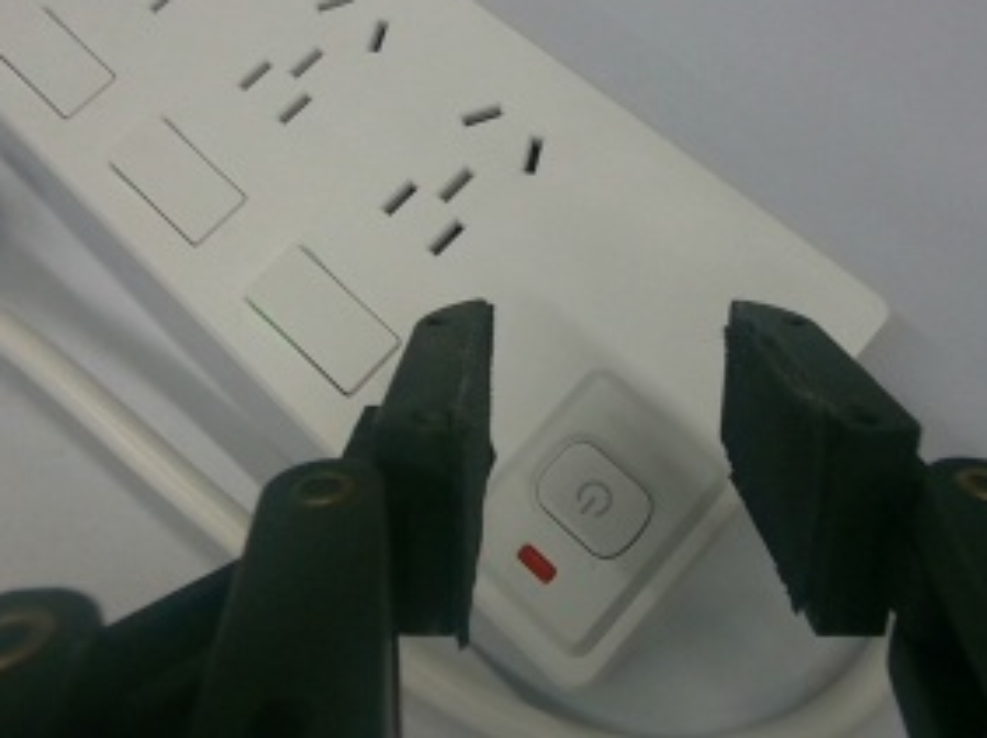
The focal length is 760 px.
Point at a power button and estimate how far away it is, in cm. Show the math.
Pixel: (589, 498)
Opposite edges: (553, 460), (633, 539)
Size in pixels = √((633 − 553)² + (539 − 460)²) = 112 px
Physical size ≈ 1.8 cm
Distance = focal length × physical size ÷ size in pixels = 760 × 1.8 ÷ 112 = 12.2 cm
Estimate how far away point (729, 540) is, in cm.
14.3
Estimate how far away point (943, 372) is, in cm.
15.0
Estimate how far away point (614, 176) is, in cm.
14.2
